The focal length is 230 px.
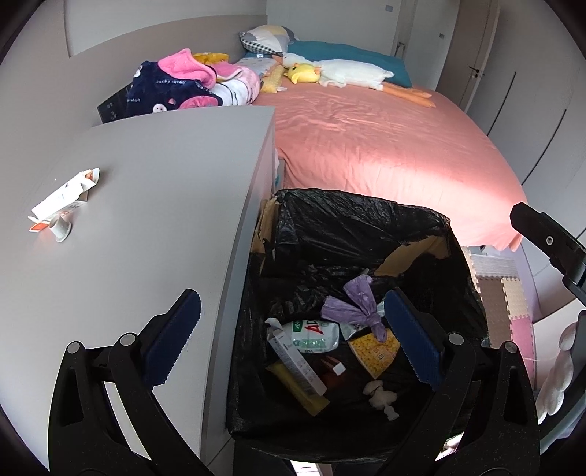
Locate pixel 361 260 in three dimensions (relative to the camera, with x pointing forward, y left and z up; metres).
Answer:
(0.466, -0.144, -0.059)

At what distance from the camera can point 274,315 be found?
418 mm

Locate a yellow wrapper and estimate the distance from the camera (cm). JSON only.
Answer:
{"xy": [374, 348], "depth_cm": 37.7}

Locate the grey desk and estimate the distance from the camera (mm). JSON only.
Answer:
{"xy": [154, 205], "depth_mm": 214}

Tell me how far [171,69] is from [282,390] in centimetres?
79.5

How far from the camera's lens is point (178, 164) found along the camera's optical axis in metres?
0.253

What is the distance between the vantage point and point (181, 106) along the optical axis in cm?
42.6

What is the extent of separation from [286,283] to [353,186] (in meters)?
0.571

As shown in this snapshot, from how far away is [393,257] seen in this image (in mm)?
450

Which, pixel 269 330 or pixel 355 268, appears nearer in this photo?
pixel 269 330

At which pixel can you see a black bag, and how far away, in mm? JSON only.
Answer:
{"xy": [359, 207], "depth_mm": 357}

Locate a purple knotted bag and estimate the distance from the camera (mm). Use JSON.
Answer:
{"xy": [357, 311], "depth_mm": 411}

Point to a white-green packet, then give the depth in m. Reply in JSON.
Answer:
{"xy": [315, 335], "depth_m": 0.390}

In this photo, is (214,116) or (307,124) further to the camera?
(307,124)

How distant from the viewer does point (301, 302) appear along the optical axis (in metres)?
0.423

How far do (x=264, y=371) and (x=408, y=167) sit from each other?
83.0 cm

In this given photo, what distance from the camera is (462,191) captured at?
781 mm

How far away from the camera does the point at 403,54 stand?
262.6 centimetres

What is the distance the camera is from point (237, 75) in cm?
70.3

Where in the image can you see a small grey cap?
(60, 229)

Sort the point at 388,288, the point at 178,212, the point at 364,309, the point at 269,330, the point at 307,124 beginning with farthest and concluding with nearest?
the point at 307,124 → the point at 388,288 → the point at 364,309 → the point at 269,330 → the point at 178,212

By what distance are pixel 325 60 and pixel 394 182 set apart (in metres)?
1.088

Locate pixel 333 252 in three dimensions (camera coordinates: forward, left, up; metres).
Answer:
(0.437, -0.077, -0.038)
